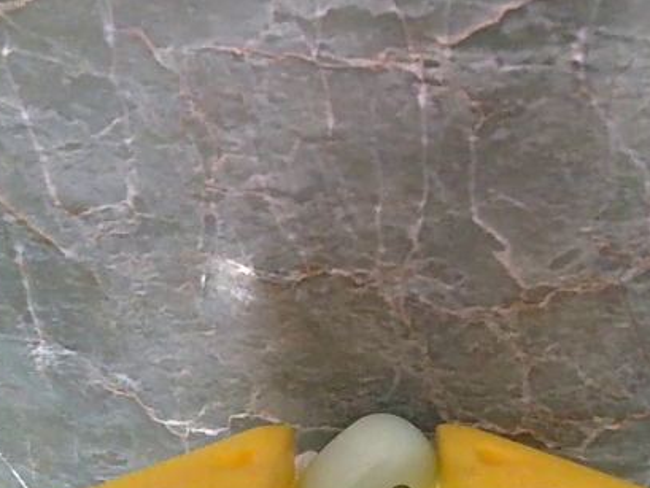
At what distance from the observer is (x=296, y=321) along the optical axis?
92 mm

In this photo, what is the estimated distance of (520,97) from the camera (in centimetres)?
7.3

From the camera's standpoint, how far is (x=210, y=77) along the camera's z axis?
0.08 metres

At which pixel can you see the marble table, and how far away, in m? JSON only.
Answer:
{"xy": [374, 162], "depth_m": 0.081}

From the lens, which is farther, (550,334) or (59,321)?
(59,321)

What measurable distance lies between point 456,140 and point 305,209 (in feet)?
0.07

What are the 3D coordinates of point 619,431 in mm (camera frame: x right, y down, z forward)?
(42, 27, 86)

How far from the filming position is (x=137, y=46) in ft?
0.27

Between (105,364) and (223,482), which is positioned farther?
(105,364)

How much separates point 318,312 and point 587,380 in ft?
0.13

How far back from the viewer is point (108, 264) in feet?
0.32

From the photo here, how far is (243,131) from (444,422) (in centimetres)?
5.1

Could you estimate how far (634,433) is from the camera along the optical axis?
0.09 m

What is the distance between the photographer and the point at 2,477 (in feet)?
0.40

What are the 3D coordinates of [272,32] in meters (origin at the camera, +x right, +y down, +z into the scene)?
(-0.007, -0.027, 0.078)

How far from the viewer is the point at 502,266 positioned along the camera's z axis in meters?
0.08

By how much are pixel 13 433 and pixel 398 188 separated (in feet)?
0.28
